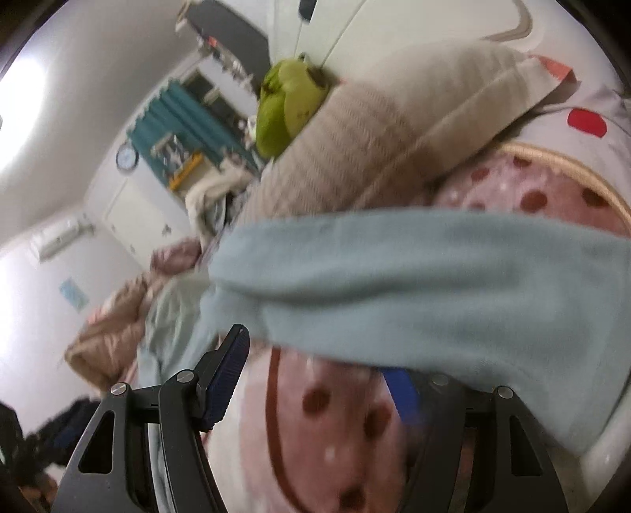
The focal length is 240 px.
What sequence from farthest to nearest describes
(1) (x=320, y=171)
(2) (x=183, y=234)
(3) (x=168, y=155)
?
(2) (x=183, y=234), (3) (x=168, y=155), (1) (x=320, y=171)

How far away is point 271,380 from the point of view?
159 millimetres

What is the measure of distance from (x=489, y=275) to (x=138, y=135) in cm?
369.3

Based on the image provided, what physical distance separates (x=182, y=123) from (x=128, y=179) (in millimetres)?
1169

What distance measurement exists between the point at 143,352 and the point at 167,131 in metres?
3.080

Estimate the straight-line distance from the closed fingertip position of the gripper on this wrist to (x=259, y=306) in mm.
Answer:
77

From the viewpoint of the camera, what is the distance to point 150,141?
234.4 cm

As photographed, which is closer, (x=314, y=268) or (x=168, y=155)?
(x=314, y=268)

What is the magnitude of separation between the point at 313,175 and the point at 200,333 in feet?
1.022

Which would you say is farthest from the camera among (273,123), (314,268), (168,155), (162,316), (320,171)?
(168,155)

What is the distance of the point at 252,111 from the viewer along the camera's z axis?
98.53 inches

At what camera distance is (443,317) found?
9.3cm

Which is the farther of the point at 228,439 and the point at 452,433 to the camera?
the point at 228,439

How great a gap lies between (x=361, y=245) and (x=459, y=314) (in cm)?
6.3

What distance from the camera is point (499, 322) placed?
0.243 feet

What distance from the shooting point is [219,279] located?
20.5 cm

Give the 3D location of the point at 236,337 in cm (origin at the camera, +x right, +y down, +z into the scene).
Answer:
(-3.2, 3.0, 9.9)

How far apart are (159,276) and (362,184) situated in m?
1.354

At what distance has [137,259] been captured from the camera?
313.1cm

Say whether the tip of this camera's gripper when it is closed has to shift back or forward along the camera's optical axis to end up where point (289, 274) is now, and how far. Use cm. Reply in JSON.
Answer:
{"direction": "forward", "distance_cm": 2.6}

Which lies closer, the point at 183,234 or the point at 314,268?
the point at 314,268

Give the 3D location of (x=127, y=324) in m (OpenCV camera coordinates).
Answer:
(-0.889, 0.274, 0.912)

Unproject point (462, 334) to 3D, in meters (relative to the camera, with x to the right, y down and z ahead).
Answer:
(0.063, 0.027, 0.084)

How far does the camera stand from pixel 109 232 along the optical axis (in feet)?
9.317

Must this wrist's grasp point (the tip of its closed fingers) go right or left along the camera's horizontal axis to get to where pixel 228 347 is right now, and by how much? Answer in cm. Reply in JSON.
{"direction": "left", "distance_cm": 3.4}

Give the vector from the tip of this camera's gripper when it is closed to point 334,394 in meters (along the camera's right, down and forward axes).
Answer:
(0.011, 0.030, -0.014)

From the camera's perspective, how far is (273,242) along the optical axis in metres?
0.172
